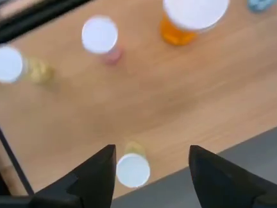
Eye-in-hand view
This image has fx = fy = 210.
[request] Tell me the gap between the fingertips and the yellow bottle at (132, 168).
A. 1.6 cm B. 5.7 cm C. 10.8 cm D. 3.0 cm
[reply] B.
